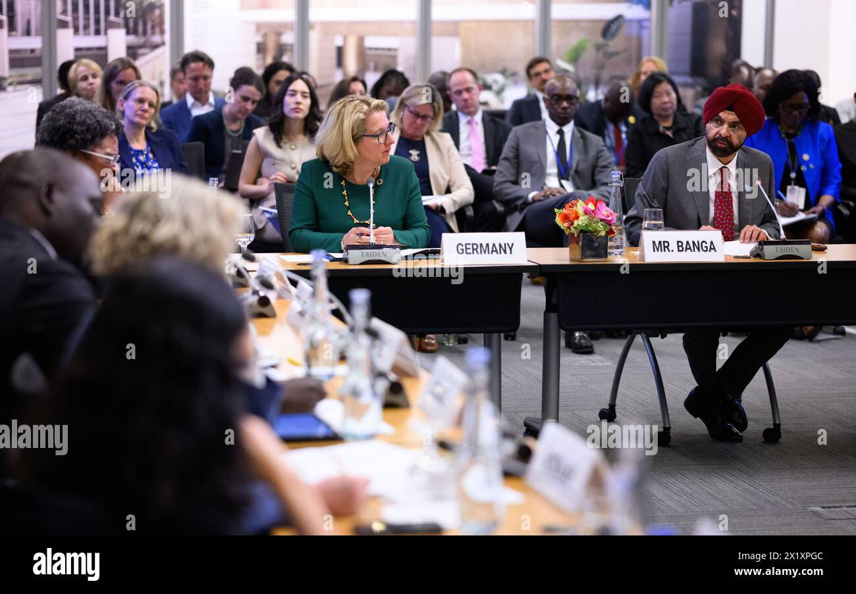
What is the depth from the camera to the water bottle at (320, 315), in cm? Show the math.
Opposite edges: (312, 252), (323, 381)
True size across the view: about 27.6 cm
Size in the image = sqrt((323 - 312)^2 + (381 - 252)^2) = 129 px
Focal length: about 2040 px
Distance from the camera = focal length * true size / size in the image = 2040 * 27.6 / 129 = 436.5 cm
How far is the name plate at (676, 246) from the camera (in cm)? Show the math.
Opposite edges: (639, 246), (723, 245)
True size across the view: about 29.1 cm
Size in the image = sqrt((723 - 639)^2 + (246 - 245)^2) = 84 px
Distance from the camera = focal length * true size / size in the image = 2040 * 29.1 / 84 = 706.7 cm
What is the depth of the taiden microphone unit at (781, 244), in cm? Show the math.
Opposite edges: (760, 181), (761, 259)
True size across the view: about 27.1 cm
Size in the image = sqrt((761 - 760)^2 + (259 - 181)^2) = 78 px
Distance from the camera = focal length * true size / size in the image = 2040 * 27.1 / 78 = 708.8 cm
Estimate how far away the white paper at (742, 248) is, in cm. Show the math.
Opposite edges: (723, 245), (757, 245)
True size across the view: about 12.4 cm
Size in the image = 757 - 723 = 34 px
Distance from the camera = focal length * true size / size in the image = 2040 * 12.4 / 34 = 744.0 cm
